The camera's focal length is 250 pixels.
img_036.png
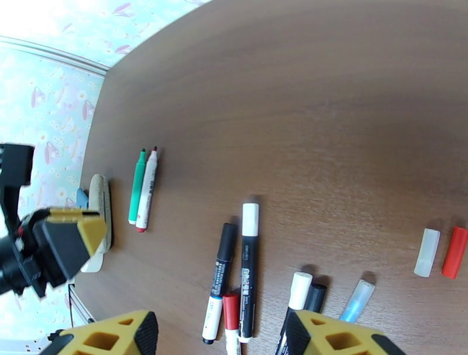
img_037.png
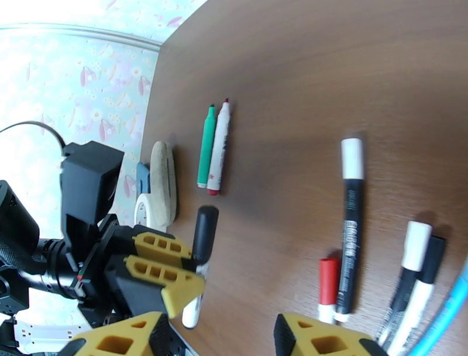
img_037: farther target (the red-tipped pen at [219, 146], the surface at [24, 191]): the surface at [24, 191]
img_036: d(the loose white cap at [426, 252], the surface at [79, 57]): 90.0 centimeters
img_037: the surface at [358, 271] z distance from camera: 17.0 centimeters
